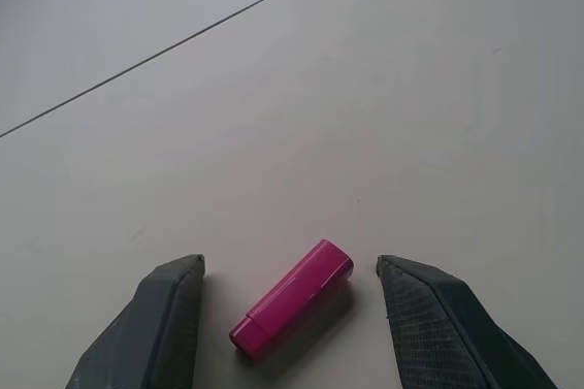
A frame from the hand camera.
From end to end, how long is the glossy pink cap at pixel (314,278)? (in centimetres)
About 3 cm, I think.
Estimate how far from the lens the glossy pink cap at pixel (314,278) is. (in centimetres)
The glossy pink cap at pixel (314,278) sits about 9 cm away.
